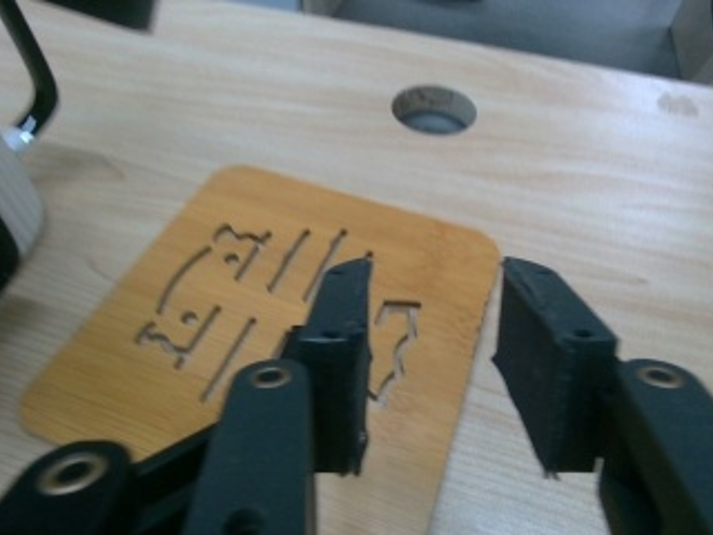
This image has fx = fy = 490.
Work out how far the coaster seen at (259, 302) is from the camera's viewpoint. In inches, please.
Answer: 7.8
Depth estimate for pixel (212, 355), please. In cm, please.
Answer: 18.3
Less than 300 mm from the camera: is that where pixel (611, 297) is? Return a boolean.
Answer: True
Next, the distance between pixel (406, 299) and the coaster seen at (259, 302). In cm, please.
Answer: 5.9
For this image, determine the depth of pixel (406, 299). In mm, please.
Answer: 197
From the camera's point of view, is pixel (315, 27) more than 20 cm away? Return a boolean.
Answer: True
